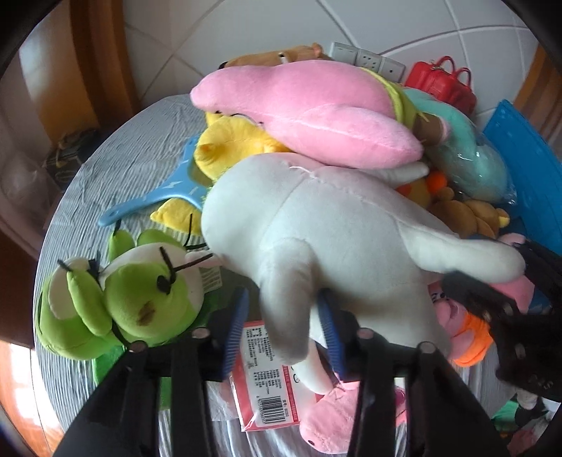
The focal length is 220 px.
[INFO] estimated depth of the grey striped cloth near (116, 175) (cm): 31.8
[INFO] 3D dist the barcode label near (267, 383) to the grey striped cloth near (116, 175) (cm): 42.7
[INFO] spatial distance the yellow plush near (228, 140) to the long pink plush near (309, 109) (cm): 12.5
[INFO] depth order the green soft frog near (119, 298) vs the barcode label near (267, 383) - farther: barcode label
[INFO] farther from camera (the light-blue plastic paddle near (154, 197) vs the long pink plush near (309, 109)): light-blue plastic paddle
